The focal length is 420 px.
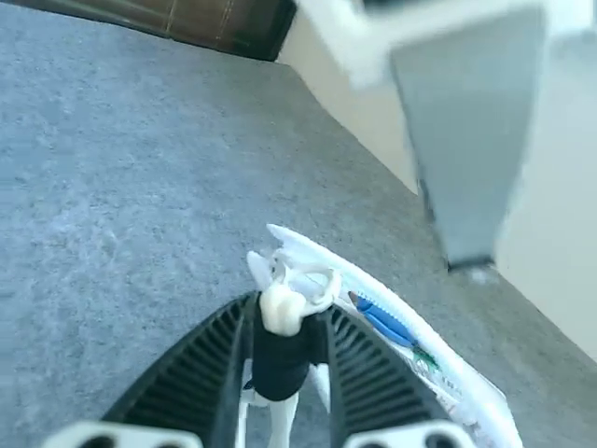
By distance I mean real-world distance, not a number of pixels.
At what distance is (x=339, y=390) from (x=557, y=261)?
1.420 feet

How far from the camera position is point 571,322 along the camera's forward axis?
1.427 ft

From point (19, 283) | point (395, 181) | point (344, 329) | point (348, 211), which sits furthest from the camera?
point (395, 181)

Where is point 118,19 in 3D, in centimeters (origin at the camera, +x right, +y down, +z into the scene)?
(-27.4, -29.5, 60.6)

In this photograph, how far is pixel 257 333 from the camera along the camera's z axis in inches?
4.52

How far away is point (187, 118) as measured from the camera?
44.6 cm

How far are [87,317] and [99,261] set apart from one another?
4.2 cm

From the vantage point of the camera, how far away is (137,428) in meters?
0.074

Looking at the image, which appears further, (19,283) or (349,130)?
(349,130)

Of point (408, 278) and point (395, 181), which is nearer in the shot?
point (408, 278)

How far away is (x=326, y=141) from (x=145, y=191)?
0.290 metres

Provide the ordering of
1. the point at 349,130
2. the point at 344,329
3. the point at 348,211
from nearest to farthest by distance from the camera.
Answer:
the point at 344,329 < the point at 348,211 < the point at 349,130

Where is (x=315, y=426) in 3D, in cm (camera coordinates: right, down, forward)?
(0.3, 11.1, 23.2)

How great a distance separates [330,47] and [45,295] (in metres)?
0.543

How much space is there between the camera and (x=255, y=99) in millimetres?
567

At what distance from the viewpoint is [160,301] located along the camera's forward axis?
0.826ft

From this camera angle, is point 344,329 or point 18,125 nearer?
point 344,329

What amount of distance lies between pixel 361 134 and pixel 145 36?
32.4 centimetres

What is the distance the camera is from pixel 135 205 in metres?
0.307

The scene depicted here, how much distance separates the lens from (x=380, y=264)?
386 mm

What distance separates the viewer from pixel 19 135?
0.313 meters

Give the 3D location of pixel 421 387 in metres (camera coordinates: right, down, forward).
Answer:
(0.023, 0.034, 0.087)

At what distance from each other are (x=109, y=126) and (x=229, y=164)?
0.108 m
